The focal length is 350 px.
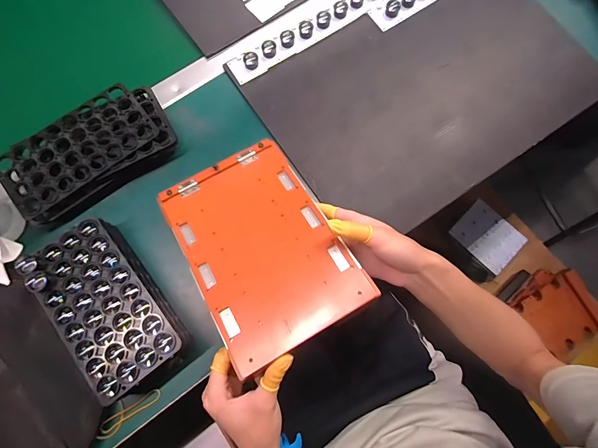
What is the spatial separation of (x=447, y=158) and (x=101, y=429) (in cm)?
55.8

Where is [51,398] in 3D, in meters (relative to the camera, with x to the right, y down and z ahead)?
(-0.297, 0.209, 0.416)

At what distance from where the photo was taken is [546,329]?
928mm

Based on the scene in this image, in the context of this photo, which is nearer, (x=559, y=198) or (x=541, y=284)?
(x=541, y=284)

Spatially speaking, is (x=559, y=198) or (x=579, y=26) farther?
(x=559, y=198)

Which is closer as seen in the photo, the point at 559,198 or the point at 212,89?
the point at 212,89

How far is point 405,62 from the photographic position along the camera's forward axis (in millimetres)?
538

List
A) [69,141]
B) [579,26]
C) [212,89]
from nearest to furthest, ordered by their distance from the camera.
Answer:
[69,141] < [212,89] < [579,26]

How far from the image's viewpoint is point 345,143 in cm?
49.6

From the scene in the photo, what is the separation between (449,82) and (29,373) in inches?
27.12

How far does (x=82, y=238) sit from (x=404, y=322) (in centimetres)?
51.6

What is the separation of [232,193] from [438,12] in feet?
1.457

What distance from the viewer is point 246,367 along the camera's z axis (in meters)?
0.344

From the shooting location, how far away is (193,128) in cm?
49.2

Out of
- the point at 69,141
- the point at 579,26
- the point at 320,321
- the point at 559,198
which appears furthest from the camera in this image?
the point at 559,198

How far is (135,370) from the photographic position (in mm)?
372

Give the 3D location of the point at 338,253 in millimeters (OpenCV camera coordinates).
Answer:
(44, 33, 390)

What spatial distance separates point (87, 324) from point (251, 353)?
0.625 ft

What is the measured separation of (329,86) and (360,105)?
0.179 ft

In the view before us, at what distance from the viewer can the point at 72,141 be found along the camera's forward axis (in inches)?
17.62

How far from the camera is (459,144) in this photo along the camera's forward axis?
0.499 meters

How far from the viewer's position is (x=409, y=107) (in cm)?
51.6

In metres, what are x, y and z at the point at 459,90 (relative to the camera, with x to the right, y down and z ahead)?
(0.242, -0.201, 0.523)
